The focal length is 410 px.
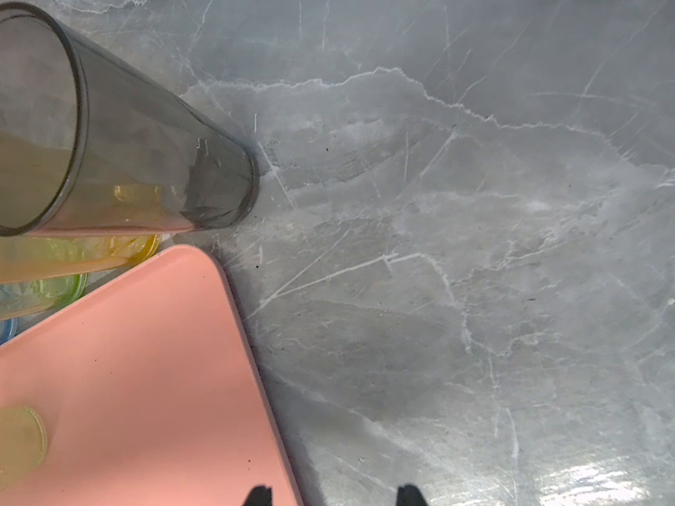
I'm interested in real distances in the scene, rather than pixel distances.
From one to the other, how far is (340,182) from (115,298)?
20.0 centimetres

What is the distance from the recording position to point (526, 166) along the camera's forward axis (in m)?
0.225

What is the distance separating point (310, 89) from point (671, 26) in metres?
0.194

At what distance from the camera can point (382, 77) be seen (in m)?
0.255

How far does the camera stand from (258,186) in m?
0.284

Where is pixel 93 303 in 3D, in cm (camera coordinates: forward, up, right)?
(32.7, -3.8, -19.3)

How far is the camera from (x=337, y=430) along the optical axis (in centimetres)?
25.9

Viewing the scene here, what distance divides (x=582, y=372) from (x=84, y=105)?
252 millimetres

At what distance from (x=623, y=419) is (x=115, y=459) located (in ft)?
1.153

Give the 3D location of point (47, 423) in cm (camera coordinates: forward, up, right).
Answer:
(34.9, -13.7, -24.9)

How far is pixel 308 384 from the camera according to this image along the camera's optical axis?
0.267 meters

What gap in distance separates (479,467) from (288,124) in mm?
229

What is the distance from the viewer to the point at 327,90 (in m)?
0.268

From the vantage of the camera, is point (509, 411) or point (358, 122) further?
point (358, 122)

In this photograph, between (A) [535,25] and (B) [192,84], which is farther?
(B) [192,84]

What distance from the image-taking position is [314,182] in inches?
10.61

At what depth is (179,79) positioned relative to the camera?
12.19 inches

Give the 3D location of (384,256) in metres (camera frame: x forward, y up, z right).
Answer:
(0.252, -0.002, 0.029)

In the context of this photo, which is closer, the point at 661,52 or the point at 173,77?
the point at 661,52

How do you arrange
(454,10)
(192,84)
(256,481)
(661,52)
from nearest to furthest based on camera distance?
(661,52) → (454,10) → (256,481) → (192,84)

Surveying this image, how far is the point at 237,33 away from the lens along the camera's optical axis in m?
0.293

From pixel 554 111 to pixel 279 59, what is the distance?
173 mm

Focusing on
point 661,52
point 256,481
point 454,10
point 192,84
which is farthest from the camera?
point 192,84
